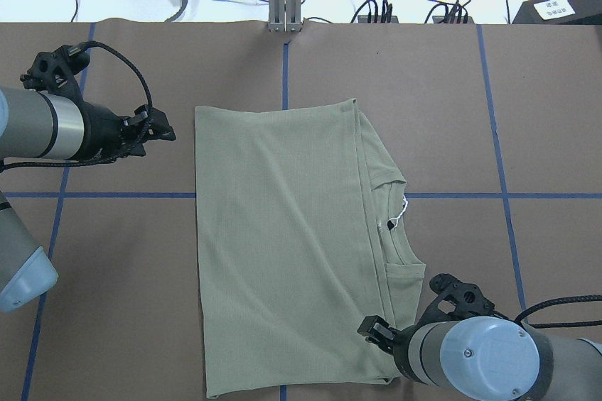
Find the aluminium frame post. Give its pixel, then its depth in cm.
(283, 15), 99.1 cm
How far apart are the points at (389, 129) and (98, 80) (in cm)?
57.9
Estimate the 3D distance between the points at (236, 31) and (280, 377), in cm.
71.0
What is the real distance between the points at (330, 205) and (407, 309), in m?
0.227
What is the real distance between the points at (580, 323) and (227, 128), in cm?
69.9
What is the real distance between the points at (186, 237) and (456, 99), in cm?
58.7
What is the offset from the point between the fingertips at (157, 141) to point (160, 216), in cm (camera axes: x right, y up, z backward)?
-2.7, -10.7, -11.3
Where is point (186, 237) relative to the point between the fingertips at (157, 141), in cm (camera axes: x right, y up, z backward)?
2.5, -14.6, -9.3
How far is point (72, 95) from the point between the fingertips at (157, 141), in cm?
18.4
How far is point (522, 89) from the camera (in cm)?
98.5
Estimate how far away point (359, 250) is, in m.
0.852
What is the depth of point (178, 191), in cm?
89.8
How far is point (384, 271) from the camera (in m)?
0.840
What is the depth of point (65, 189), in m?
0.897
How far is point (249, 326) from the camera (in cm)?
77.7
